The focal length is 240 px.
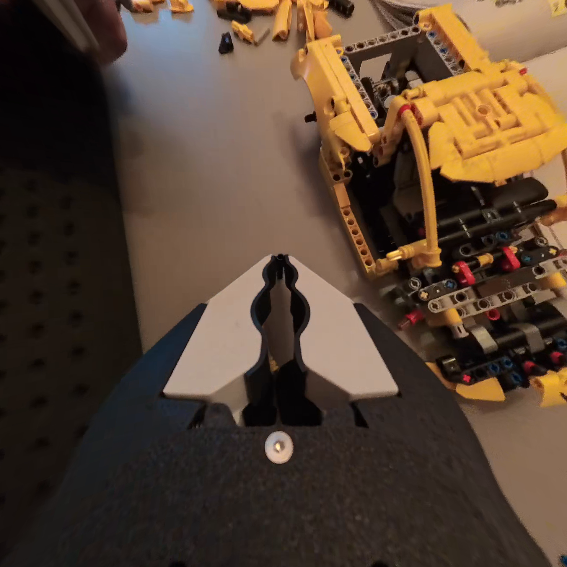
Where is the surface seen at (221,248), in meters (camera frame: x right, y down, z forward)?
(-0.046, -0.026, 0.176)

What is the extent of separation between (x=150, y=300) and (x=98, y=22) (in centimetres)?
18.3

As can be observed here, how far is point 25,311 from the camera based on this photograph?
0.15 metres

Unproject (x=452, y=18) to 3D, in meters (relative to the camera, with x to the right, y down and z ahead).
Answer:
(0.113, -0.177, 0.159)

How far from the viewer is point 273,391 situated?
0.15m

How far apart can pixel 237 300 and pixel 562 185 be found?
0.24 meters

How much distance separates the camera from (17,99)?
0.622ft

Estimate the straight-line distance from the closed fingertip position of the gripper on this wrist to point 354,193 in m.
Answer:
0.08

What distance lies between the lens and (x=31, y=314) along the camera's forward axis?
0.15 metres

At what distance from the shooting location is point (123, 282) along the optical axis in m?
0.16

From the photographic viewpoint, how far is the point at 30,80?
19.4 centimetres

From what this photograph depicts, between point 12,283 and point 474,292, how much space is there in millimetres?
281

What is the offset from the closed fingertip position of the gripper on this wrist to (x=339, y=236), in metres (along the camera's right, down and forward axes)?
(0.042, -0.019, 0.023)

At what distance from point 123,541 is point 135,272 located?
16.6 centimetres

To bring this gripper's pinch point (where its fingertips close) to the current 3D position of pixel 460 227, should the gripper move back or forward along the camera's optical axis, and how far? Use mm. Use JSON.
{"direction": "back", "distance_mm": 24}

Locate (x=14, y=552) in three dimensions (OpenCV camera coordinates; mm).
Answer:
(-132, 132, 117)

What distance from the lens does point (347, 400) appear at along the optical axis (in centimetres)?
6.3

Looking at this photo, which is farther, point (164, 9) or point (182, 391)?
point (164, 9)

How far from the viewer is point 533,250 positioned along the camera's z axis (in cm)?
14.1

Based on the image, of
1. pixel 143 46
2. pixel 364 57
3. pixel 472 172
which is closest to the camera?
pixel 472 172

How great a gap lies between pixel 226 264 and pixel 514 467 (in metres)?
0.21

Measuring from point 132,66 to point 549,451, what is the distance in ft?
1.41

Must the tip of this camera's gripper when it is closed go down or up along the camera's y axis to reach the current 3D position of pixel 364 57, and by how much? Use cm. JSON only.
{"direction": "up", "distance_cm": 14.2}

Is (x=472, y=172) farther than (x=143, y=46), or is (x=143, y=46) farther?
(x=143, y=46)

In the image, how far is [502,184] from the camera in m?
0.14

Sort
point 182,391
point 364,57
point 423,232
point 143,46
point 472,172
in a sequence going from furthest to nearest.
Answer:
point 143,46
point 364,57
point 423,232
point 472,172
point 182,391
